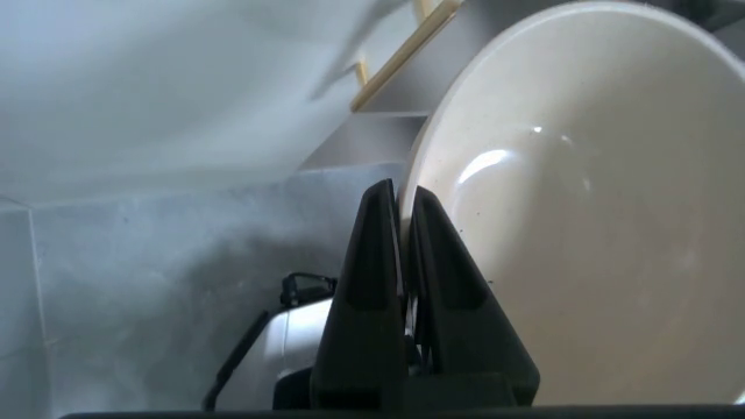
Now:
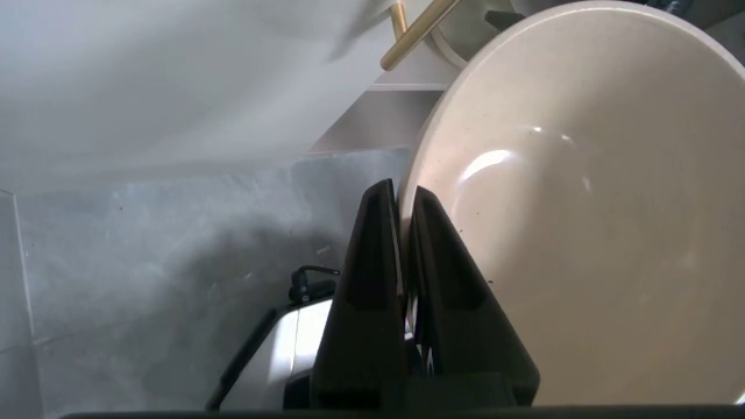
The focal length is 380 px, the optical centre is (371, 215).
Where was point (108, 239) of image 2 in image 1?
[114, 248]
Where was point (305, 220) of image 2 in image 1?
[297, 231]
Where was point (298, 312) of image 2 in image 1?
[288, 315]
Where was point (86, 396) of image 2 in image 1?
[91, 394]
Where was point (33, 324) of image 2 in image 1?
[43, 326]
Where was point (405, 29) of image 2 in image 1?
[369, 80]
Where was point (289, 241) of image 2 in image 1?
[281, 250]
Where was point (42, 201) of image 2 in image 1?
[54, 213]
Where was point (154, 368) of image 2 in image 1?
[154, 368]
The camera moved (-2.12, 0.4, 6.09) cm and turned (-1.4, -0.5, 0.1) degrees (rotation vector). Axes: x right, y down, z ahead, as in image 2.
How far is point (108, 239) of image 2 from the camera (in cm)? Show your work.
In image 1: (114, 248)
Lens distortion: small
With the camera's turn undone = (114, 248) rotated by (1.4, 0.5, -0.1) degrees = (119, 239)
Shift in x = 119 − 108 = 11 px
Pixels from centre = 119 − 371 = -252 px
Depth = (focal length × move right − pixels from centre × move ahead) / shift = (380 × (-2.12) − (-252) × 6.09) / 11 = (-805.6 − (-1534.68)) / 11 = 729.08 / 11 = 66.3 cm
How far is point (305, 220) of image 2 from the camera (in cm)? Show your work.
In image 1: (297, 231)
Lens distortion: small
With the camera's turn undone = (297, 231) rotated by (1.4, 0.5, -0.1) degrees = (301, 222)
Shift in x = 301 − 305 = -4 px, too small to triangulate
Estimated depth ≈ 80.6 cm
